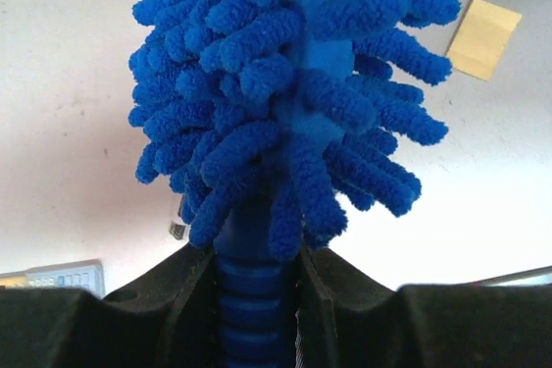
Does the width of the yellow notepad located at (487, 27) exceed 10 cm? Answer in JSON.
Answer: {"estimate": false}
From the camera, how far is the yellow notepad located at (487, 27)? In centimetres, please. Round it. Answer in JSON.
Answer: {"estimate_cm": 41}
